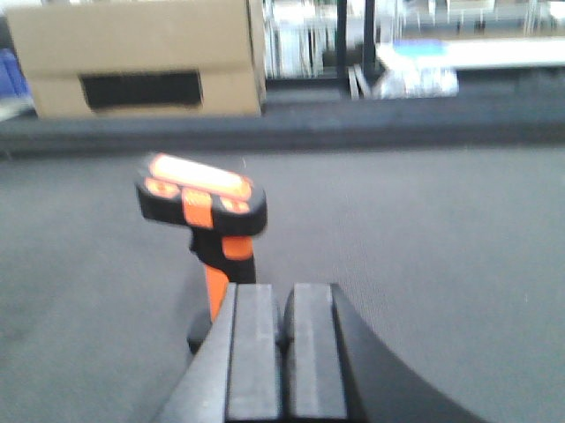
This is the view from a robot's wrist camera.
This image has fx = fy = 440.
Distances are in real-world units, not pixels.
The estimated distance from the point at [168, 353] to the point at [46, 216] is 398 mm.
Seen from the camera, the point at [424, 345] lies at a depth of 414 mm.
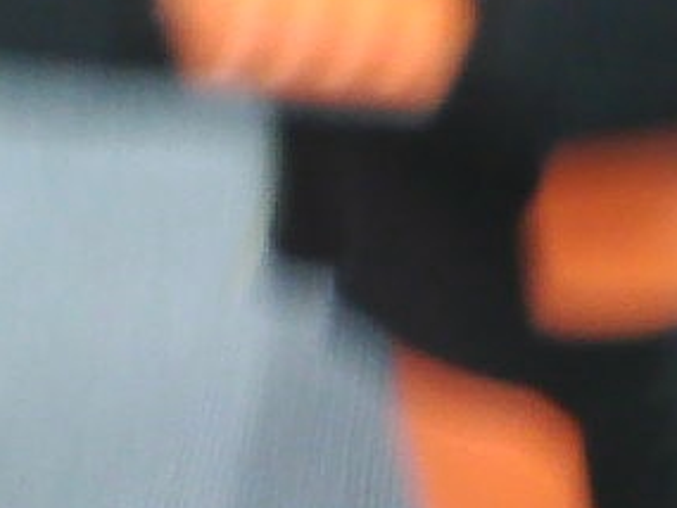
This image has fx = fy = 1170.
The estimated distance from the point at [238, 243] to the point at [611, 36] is 260 mm.
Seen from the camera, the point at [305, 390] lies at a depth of 292 mm.
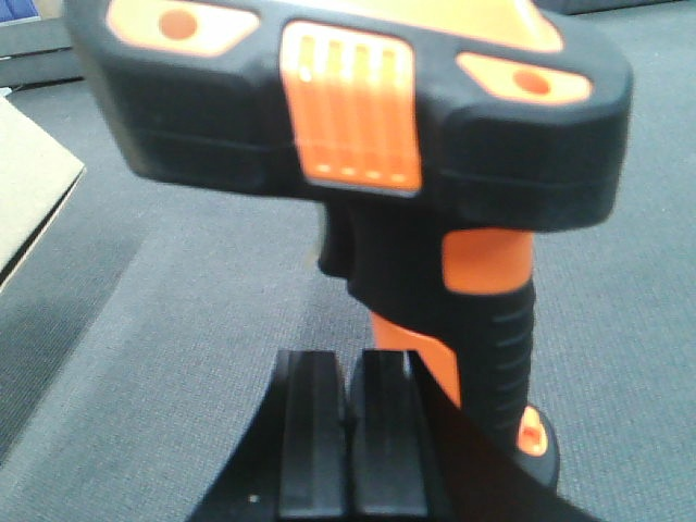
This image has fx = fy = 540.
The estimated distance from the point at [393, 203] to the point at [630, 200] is 270 mm.
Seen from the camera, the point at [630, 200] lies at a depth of 338 mm.
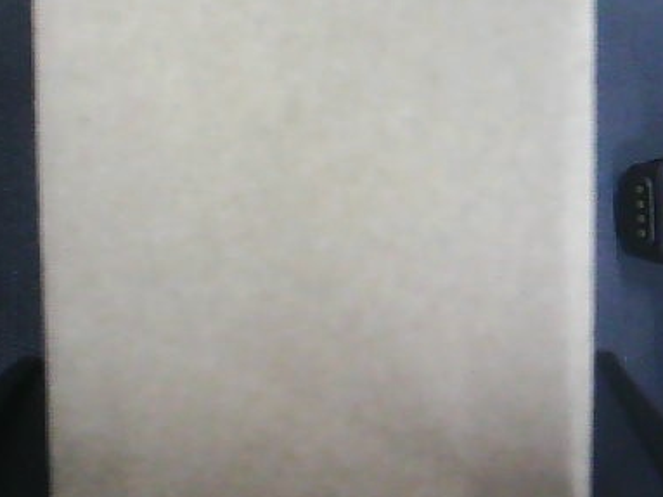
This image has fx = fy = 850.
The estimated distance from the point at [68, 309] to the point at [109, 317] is 4 mm.
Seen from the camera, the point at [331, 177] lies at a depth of 77 mm.
